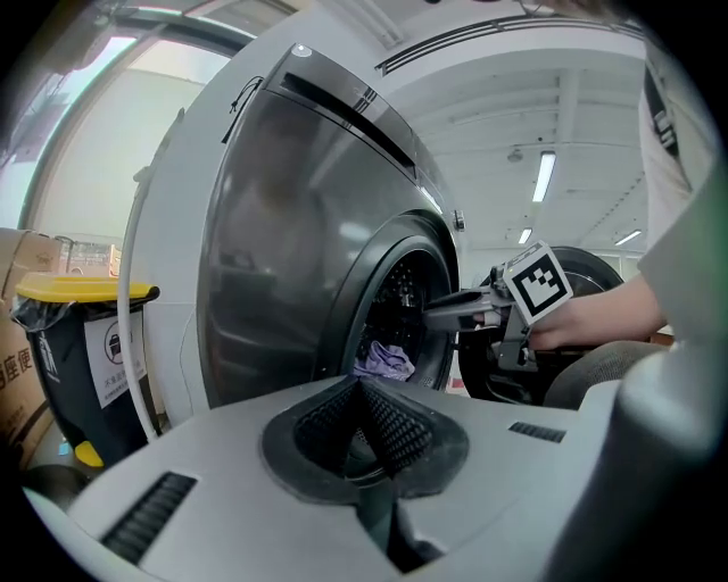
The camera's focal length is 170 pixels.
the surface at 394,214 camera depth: 17.2 cm.
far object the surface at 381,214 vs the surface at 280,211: The surface at 381,214.
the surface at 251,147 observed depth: 7.4 cm.
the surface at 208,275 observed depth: 6.9 cm.
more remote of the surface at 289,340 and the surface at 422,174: The surface at 422,174.
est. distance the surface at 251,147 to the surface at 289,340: 12.3 cm.
